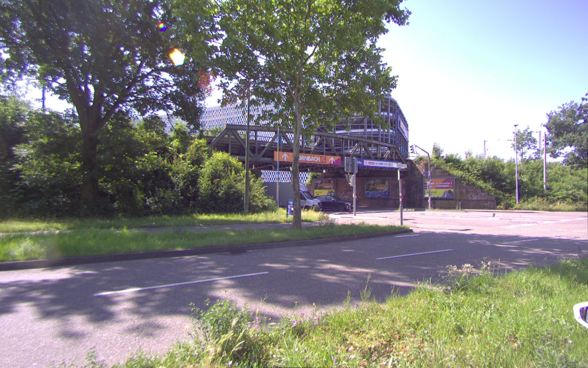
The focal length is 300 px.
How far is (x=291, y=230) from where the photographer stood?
11.2 meters

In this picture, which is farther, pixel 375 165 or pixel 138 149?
pixel 375 165

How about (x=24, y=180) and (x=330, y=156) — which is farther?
(x=330, y=156)

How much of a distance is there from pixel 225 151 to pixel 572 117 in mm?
62600

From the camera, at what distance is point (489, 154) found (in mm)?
49216

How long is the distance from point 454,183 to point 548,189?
12908mm

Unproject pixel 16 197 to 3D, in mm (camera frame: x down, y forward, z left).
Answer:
(581, 16415, 15203)

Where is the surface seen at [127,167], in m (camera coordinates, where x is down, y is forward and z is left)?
(-1.02, 16.96, 9.48)

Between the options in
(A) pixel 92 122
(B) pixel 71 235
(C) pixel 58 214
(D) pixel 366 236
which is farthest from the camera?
(A) pixel 92 122

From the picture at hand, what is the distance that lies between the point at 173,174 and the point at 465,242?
19173mm

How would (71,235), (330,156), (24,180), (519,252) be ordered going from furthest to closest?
(330,156) → (24,180) → (71,235) → (519,252)

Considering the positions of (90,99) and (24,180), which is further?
(90,99)

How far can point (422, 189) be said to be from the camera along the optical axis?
41436mm

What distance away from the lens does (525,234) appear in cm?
1245

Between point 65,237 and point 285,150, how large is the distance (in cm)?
2602

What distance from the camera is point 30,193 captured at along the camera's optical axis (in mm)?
16720

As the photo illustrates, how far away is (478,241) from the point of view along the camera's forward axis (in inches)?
406

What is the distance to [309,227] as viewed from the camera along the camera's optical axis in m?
12.2

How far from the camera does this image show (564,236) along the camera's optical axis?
11628mm

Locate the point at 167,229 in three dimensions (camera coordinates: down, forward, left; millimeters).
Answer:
(1558, 11233, 4808)

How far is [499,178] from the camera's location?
40.5m

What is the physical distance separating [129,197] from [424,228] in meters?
16.9

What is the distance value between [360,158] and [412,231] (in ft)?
84.2
